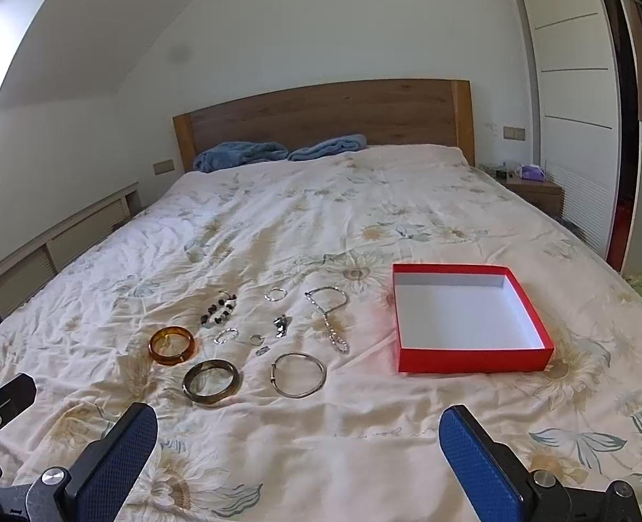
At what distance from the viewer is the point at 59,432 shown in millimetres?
268

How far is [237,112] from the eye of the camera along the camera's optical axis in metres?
1.900

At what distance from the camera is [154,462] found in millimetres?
264

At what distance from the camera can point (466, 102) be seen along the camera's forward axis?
172.7cm

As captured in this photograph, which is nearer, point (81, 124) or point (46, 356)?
point (46, 356)

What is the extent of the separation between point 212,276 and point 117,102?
2.170 meters

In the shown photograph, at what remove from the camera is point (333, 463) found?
10.70 inches

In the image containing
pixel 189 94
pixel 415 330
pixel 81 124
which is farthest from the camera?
pixel 189 94

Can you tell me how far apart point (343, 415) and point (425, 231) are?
53.7cm

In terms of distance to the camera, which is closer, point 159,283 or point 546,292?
point 546,292

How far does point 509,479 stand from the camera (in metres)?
0.057

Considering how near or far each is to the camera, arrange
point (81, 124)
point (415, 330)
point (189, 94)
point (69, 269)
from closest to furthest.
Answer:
point (415, 330) → point (69, 269) → point (81, 124) → point (189, 94)

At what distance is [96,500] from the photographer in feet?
0.164

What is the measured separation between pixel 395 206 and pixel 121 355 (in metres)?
0.816

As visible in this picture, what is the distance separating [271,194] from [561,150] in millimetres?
1691

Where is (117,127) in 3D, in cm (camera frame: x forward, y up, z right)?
(193.3, 102.1, -142.3)

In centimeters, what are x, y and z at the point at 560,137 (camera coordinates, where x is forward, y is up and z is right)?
(149.7, 78.9, 141.4)

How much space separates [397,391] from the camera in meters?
0.347

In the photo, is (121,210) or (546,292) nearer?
(546,292)

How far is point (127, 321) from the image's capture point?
53.3cm

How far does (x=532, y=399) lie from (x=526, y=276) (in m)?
0.284

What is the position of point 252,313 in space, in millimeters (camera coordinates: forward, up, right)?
(539, -86, -113)

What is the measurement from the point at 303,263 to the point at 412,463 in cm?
46.3
